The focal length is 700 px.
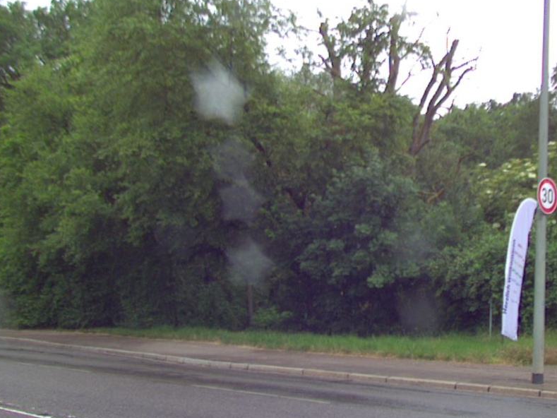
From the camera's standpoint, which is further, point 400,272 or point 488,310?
point 400,272

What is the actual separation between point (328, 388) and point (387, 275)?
7.86 meters

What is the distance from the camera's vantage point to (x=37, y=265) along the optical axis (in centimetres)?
2911

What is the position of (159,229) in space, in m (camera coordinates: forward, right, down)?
(24.70, -4.11, 0.69)

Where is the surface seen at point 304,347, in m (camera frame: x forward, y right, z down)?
(18.36, 0.70, 3.57)

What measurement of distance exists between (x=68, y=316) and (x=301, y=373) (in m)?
19.6

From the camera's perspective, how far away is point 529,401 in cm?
1049

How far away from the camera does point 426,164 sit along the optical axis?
3910cm

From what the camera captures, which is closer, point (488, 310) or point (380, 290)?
point (488, 310)

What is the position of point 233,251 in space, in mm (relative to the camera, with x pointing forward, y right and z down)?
(23694, -1495, 1380)

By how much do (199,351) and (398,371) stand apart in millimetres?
7667

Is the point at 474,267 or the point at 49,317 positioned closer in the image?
the point at 474,267

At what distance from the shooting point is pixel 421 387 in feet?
40.5

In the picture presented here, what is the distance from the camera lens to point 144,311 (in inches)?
1079

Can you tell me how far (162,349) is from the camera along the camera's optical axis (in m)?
21.5

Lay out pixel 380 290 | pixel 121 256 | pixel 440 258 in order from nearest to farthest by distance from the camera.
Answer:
1. pixel 440 258
2. pixel 380 290
3. pixel 121 256

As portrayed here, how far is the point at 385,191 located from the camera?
19.4m

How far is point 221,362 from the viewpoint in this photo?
16.3 metres

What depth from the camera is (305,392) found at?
37.0 feet

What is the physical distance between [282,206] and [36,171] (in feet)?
39.3

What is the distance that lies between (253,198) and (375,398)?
1337 centimetres

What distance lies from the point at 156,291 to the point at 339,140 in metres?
10.8

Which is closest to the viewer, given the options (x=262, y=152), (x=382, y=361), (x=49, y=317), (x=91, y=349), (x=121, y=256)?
(x=382, y=361)
